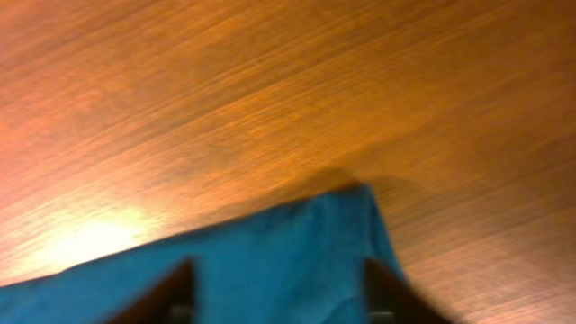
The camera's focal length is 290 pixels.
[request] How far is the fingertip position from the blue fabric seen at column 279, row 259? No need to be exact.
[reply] 14cm
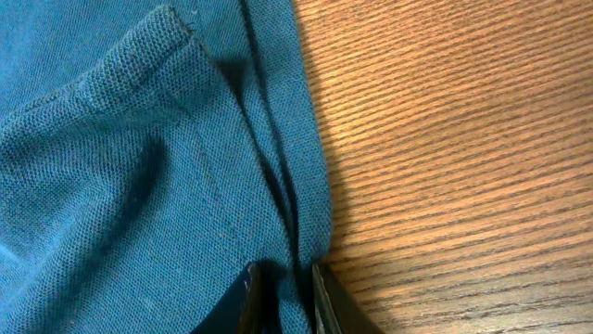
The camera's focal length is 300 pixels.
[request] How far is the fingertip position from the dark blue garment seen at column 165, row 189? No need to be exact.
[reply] 6cm
